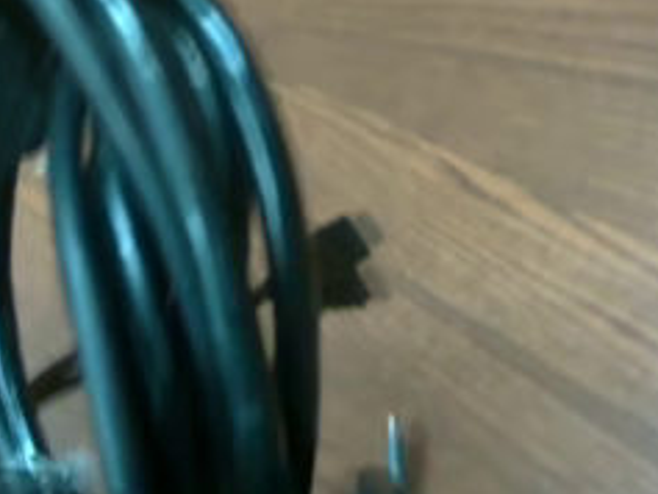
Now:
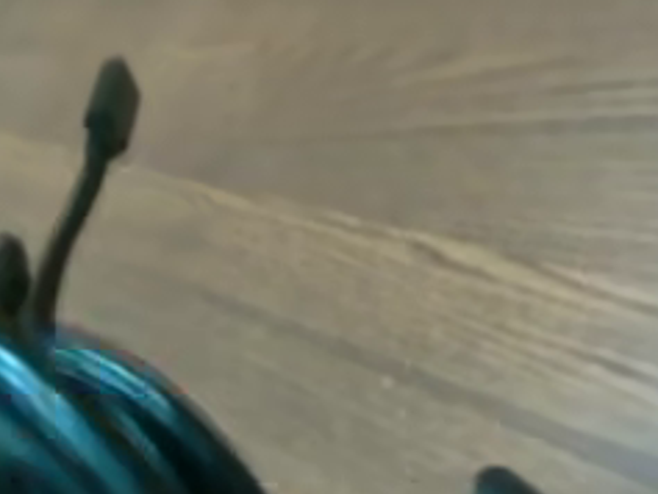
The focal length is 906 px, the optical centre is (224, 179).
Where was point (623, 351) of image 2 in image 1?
[633, 313]
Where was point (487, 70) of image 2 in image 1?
[563, 10]
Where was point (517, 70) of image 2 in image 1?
[595, 17]
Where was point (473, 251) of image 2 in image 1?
[504, 184]
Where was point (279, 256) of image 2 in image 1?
[300, 145]
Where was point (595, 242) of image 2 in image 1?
[632, 203]
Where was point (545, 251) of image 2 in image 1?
[578, 200]
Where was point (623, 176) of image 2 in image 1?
out of view
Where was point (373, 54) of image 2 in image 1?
out of view
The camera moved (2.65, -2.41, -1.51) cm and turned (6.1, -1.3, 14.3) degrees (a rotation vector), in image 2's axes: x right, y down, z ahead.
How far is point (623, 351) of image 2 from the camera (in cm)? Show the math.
In image 1: (633, 313)
Lens distortion: small
Corrected for the turn = (633, 313) rotated by (-6.1, 1.3, -14.3) degrees = (698, 303)
Disparity in x = 698 - 623 = 75 px
Pixels from centre = 698 - 224 = 474 px
Depth = (focal length * move right - pixels from centre * move ahead) / disparity = (906 * 2.65 - 474 * (-1.51)) / 75 = (2400.9 - (-715.74)) / 75 = 3116.64 / 75 = 41.6 cm
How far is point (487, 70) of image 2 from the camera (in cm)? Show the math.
In image 1: (563, 10)
Lens distortion: small
Corrected for the turn = (563, 10) rotated by (-6.1, 1.3, -14.3) degrees = (540, 27)
Disparity in x = 540 - 487 = 53 px
Pixels from centre = 540 - 224 = 316 px
Depth = (focal length * move right - pixels from centre * move ahead) / disparity = (906 * 2.65 - 316 * (-1.51)) / 53 = (2400.9 - (-477.16)) / 53 = 2878.06 / 53 = 54.3 cm
